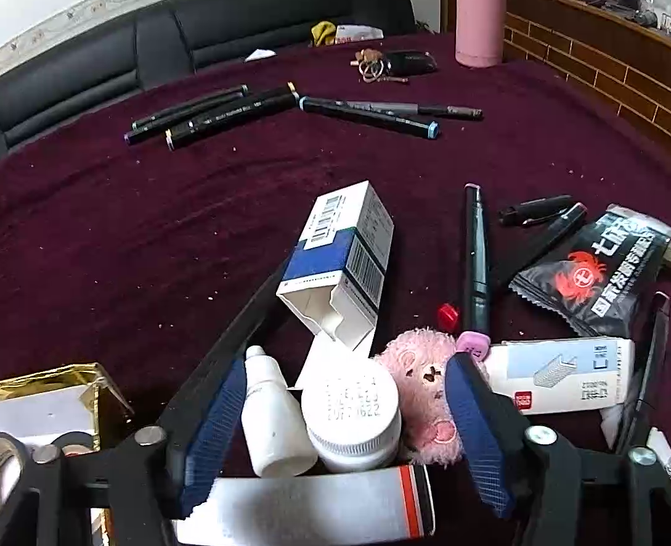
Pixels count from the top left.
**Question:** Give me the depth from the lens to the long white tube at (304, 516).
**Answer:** Approximately 108 mm.

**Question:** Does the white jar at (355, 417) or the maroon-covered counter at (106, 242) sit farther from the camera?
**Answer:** The maroon-covered counter.

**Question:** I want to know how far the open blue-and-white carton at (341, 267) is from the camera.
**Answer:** Approximately 159 mm.

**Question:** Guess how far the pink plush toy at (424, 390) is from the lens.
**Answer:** Approximately 137 mm.

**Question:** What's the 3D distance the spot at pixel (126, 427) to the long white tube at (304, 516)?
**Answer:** Approximately 100 mm.

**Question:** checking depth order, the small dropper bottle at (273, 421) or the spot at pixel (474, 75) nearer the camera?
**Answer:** The small dropper bottle at (273, 421).

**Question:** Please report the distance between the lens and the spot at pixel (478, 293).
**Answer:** Approximately 159 mm.

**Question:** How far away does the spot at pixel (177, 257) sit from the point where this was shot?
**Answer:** Approximately 234 mm.

